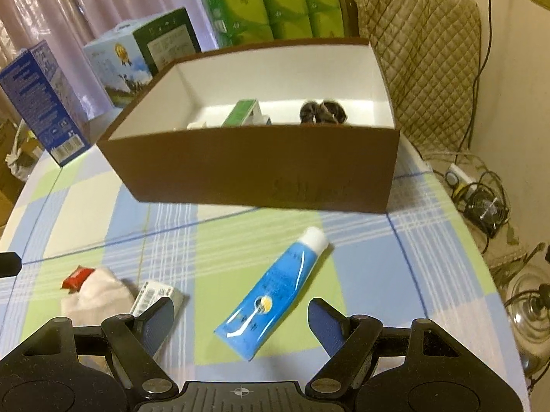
Please, the length of the blue tube? Measure in inches. Answer: about 5.4 inches
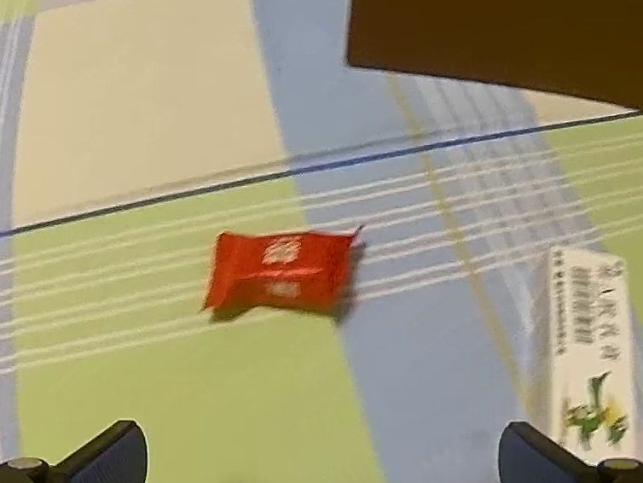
Please, the length of the red sachet? Measure in inches. Answer: about 2.5 inches
